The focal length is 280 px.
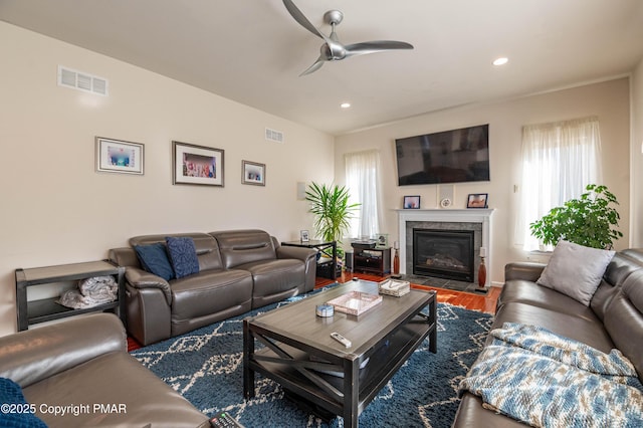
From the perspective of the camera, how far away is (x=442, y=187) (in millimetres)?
4691

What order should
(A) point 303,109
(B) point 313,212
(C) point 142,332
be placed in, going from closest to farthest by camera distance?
1. (C) point 142,332
2. (A) point 303,109
3. (B) point 313,212

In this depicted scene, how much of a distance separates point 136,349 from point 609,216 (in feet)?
15.1

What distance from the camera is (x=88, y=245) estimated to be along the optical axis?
283 centimetres

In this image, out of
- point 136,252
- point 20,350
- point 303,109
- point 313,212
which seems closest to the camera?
point 20,350

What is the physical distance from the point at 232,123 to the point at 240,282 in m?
2.42

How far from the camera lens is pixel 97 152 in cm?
287

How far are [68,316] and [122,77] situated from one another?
2426 millimetres

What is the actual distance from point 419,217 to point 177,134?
3851 mm

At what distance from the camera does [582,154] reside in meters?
3.55

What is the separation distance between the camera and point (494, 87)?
12.0ft

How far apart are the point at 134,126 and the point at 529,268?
4.41 meters

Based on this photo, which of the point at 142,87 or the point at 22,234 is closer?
the point at 22,234

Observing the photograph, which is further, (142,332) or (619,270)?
(142,332)

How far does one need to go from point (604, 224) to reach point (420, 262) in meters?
2.45

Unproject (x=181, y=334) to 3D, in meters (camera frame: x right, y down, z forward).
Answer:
(-1.28, 1.09, 2.57)

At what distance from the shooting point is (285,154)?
16.3 feet

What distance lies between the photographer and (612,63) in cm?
307

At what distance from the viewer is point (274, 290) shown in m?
3.36

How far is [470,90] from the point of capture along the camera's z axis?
376 centimetres

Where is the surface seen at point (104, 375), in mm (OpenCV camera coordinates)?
(-905, 674, 1180)

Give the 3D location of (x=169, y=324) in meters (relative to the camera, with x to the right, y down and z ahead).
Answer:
(-1.33, 0.96, 2.47)
